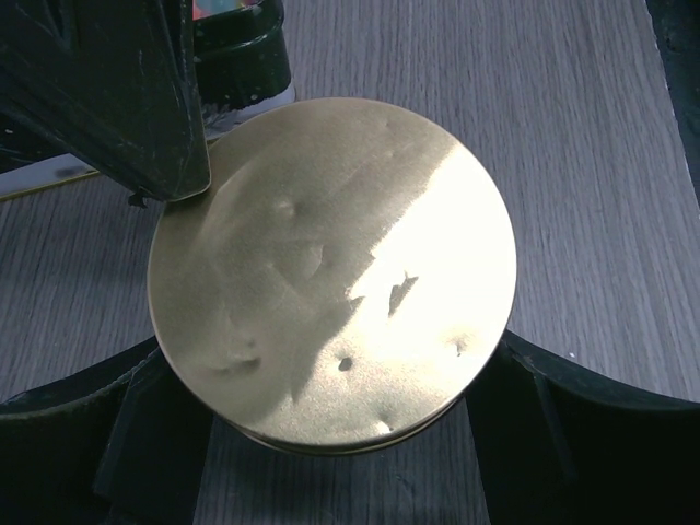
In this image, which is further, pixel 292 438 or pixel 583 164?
pixel 583 164

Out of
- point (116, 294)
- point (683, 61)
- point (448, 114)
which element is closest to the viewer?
point (116, 294)

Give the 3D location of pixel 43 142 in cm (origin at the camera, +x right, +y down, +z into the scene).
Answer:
(-11.4, -4.5, 15.7)

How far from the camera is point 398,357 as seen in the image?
0.277 ft

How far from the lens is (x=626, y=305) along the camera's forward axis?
0.156 meters

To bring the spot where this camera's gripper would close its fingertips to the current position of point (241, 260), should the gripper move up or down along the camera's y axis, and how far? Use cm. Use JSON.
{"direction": "up", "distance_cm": 1.9}

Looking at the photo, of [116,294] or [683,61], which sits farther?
[683,61]

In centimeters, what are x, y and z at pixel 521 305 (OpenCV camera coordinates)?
(6.2, 1.5, 15.7)

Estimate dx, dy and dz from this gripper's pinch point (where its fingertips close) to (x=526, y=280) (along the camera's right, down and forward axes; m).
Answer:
(0.069, -0.012, 0.011)

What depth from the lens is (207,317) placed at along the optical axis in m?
0.090

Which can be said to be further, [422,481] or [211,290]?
[422,481]

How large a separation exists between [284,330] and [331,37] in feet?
0.551

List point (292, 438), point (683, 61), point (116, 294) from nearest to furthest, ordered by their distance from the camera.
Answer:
point (292, 438) < point (116, 294) < point (683, 61)

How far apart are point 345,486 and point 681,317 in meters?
0.134

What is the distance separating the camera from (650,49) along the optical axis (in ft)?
0.646

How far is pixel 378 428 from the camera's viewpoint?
0.263 feet

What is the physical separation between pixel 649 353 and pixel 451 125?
0.380 feet

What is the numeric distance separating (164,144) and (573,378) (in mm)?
95

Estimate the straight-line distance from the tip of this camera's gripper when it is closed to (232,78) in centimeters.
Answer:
9.6

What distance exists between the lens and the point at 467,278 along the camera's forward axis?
89mm

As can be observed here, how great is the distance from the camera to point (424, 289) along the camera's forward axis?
0.089 meters

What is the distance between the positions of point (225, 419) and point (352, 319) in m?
0.032

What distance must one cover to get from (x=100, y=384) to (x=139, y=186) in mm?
41

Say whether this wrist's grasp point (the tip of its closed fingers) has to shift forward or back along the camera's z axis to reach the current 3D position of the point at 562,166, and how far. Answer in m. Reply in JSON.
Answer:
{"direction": "forward", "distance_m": 0.027}

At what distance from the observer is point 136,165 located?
8.4 centimetres

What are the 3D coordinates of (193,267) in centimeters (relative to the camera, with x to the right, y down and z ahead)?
(-3.5, 0.1, 9.4)

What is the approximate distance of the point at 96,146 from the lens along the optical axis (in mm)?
79
